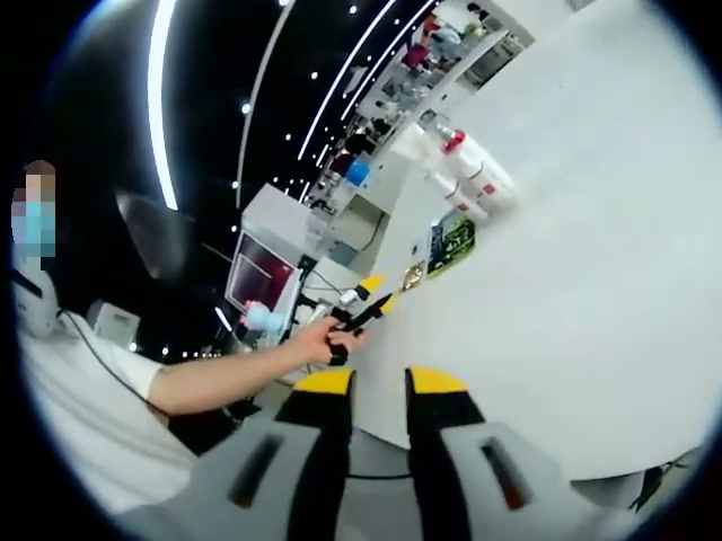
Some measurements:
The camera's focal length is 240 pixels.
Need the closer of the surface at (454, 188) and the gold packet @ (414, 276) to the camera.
the surface at (454, 188)
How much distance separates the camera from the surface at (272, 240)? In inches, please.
177.1 in
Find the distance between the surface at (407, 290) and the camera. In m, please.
0.466 m
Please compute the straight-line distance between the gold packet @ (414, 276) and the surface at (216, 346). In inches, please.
227.7 in
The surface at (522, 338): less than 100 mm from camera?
no
